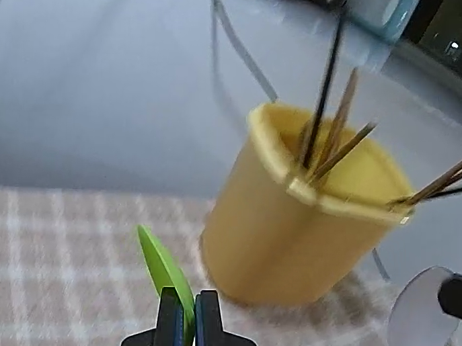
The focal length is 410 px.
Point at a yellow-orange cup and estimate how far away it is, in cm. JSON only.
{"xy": [279, 240], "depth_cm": 28.4}
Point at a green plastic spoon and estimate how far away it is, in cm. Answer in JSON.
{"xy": [152, 249], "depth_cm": 14.6}
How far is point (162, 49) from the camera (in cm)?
40.8
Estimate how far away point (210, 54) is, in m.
0.407
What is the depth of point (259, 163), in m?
0.279
